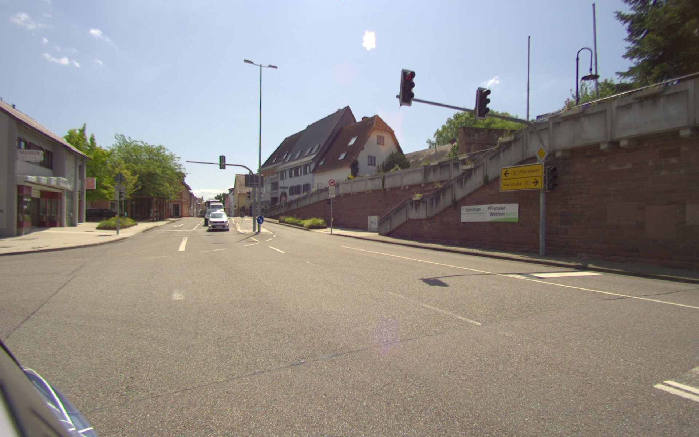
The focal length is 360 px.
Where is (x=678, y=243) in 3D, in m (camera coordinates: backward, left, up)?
(-10.96, -10.10, -0.78)

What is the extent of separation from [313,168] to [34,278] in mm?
44462

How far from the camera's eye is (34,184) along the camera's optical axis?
23.1 meters

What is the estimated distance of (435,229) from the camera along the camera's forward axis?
20985mm

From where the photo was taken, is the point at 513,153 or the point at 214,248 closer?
the point at 513,153

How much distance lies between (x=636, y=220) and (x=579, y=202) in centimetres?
194

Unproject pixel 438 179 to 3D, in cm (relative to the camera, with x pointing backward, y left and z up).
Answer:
(-2455, -638, 248)

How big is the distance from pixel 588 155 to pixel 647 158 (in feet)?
5.93

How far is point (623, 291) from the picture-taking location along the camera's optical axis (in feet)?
25.2

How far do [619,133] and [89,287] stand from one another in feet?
51.2

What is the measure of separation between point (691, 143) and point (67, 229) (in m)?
35.1

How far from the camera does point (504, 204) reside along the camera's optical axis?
54.2ft

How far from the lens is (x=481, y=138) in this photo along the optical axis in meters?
30.0

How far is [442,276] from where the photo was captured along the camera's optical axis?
898cm

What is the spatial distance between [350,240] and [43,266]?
15995 mm

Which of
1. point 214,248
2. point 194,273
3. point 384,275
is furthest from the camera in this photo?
point 214,248

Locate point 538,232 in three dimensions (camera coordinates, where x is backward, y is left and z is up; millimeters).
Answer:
(-15048, -8065, -610)

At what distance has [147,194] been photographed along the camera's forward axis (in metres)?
48.4

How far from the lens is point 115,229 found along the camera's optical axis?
28.0m

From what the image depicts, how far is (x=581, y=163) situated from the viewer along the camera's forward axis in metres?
13.6

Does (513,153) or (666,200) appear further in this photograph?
(513,153)

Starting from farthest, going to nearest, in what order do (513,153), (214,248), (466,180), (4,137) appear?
(4,137), (466,180), (214,248), (513,153)

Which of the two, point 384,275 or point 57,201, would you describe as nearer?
point 384,275
